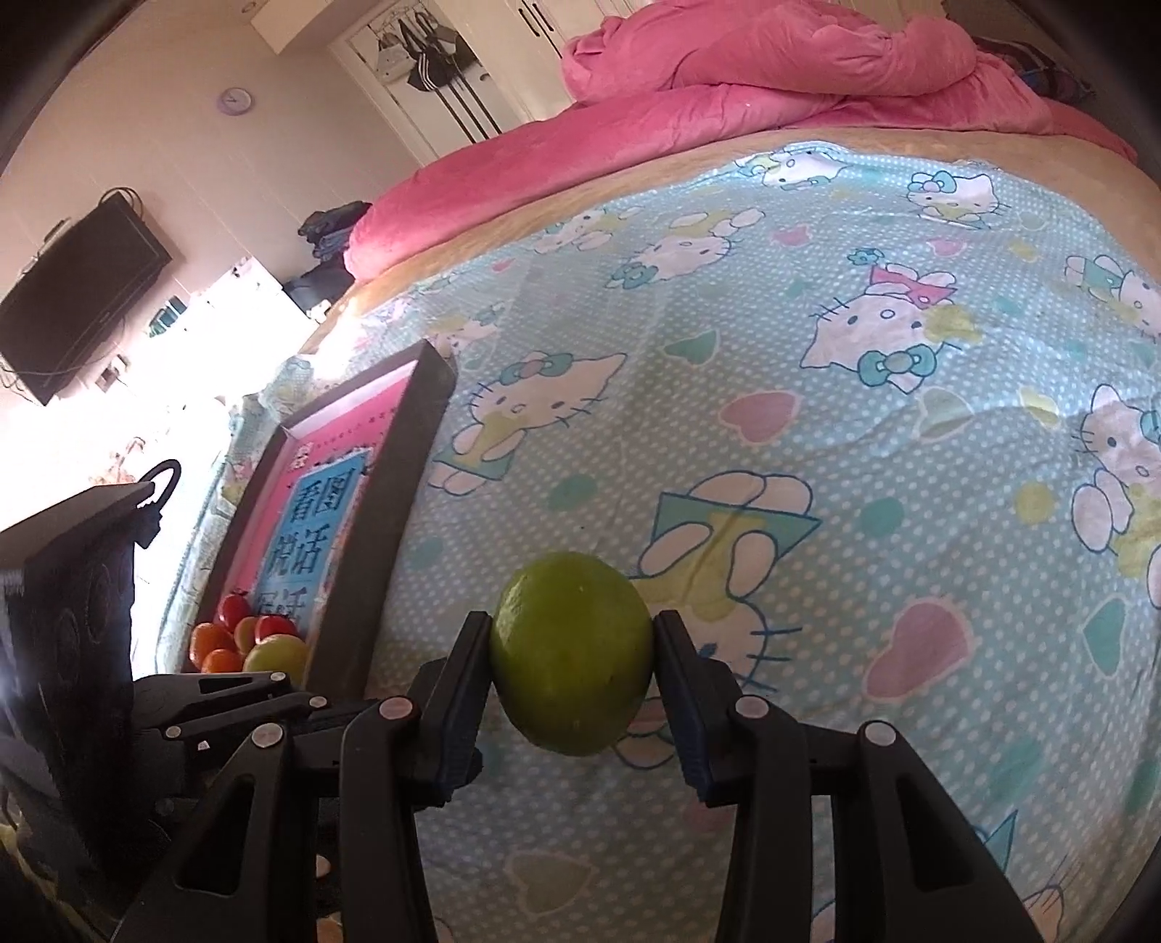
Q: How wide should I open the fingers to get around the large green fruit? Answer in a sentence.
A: The large green fruit is approximately 4.0 cm in width.
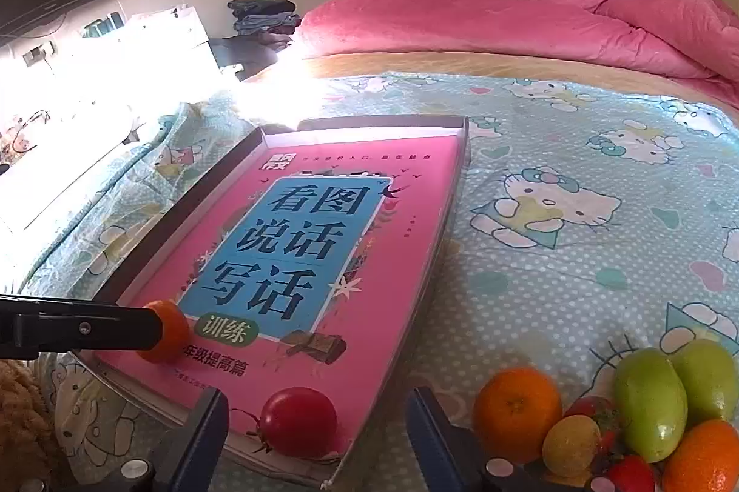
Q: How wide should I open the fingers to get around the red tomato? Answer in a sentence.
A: The red tomato is approximately 3.5 cm in width.
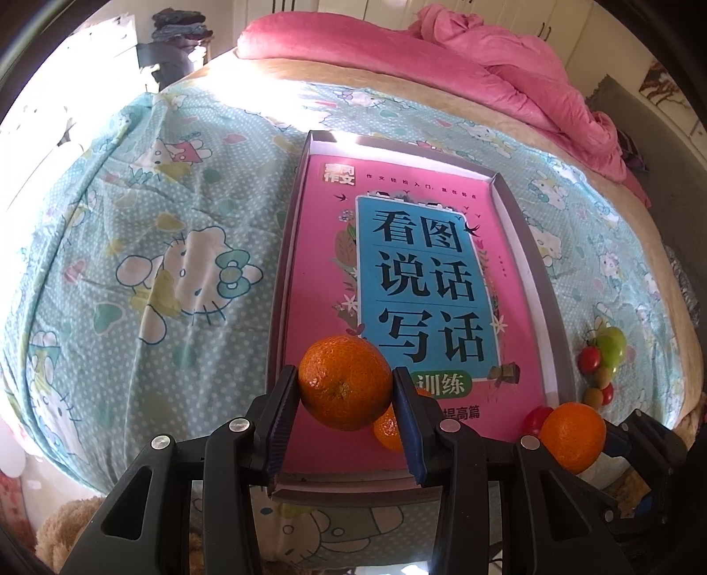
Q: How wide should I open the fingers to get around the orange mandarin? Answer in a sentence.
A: The orange mandarin is approximately 3.7 cm in width.
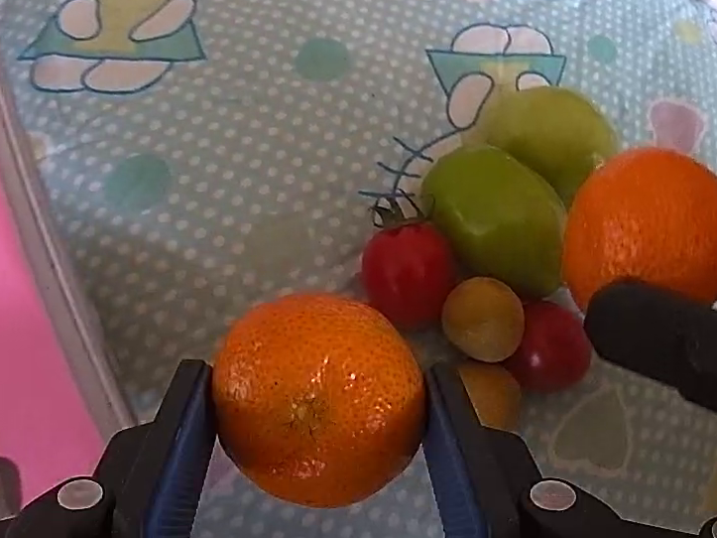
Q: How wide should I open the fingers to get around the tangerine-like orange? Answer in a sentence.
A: The tangerine-like orange is approximately 3.8 cm in width.
